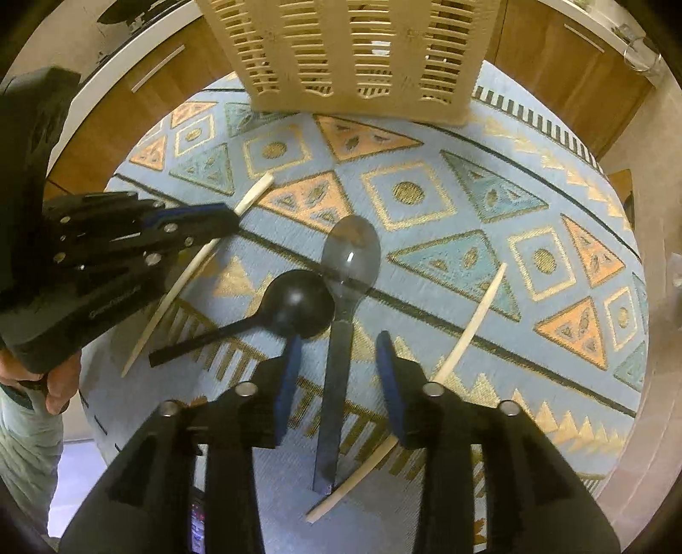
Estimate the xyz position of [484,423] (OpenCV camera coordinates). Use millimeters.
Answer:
(43, 44, 61)

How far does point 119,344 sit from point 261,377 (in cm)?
17.8

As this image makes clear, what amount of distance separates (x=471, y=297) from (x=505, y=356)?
0.042 metres

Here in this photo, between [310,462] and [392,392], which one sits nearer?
[392,392]

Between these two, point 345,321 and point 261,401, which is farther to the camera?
point 345,321

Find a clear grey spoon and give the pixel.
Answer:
(351, 253)

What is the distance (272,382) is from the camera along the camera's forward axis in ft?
0.270

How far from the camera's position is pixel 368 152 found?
0.165 meters

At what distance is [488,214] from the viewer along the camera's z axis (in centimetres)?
14.5

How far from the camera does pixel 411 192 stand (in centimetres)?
15.5

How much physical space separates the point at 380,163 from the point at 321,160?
41 mm

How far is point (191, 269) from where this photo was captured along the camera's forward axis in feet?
0.531

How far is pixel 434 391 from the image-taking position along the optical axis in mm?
75

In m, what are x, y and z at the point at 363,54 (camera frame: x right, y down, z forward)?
(0.015, -0.139, 0.119)

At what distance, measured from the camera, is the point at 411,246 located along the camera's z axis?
14.7 centimetres

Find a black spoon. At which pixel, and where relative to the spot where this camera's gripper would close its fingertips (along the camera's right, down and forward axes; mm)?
(298,305), offset (-23, -22, 7)

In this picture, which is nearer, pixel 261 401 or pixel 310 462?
pixel 261 401

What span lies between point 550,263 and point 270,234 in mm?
186

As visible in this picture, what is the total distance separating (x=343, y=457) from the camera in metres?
0.124
